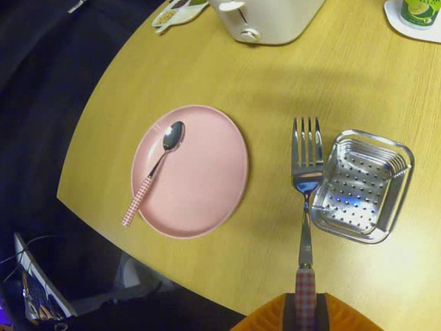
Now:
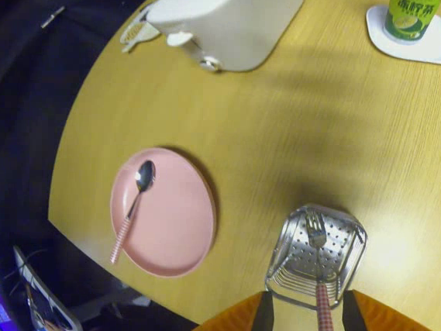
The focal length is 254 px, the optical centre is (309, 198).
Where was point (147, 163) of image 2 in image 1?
[177, 124]
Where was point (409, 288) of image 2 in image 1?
out of view
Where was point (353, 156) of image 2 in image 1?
[380, 119]
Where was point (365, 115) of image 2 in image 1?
[390, 82]
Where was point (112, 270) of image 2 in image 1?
[122, 238]
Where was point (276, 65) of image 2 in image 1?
[307, 43]
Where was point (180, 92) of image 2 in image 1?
[214, 65]
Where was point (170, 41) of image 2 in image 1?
[222, 8]
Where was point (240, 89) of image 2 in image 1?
[273, 61]
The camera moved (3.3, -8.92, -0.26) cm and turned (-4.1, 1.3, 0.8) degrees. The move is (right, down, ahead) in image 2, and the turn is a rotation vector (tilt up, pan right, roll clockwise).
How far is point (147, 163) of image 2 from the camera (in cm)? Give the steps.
Match in image 1: (177, 124)
Lens distortion: too large to triangulate
Estimated depth ≈ 32.9 cm
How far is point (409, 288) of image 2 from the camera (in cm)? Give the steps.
Match in image 1: out of view, so can't triangulate
Estimated depth ≈ 29.3 cm
